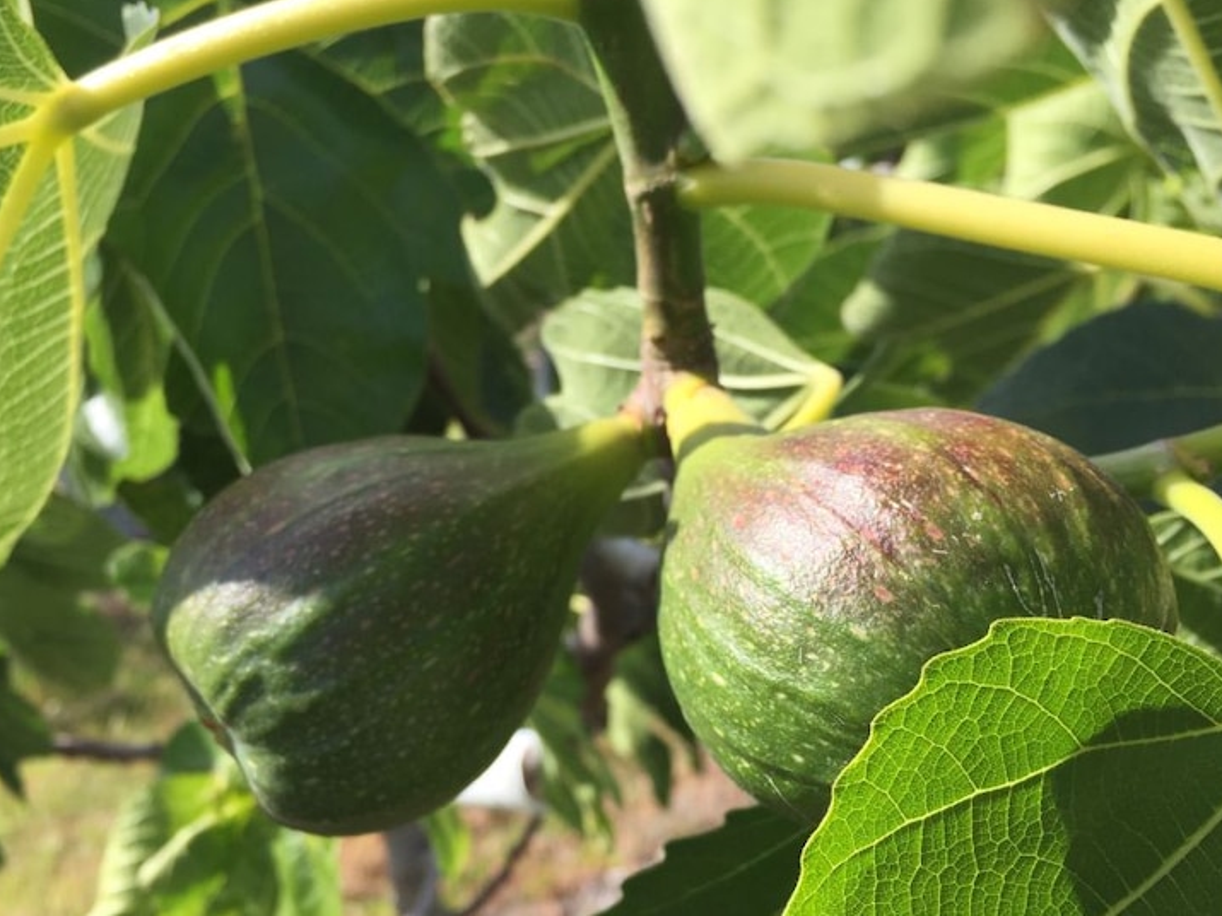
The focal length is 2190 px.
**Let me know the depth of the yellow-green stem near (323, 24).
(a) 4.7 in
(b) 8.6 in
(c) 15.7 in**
(b)

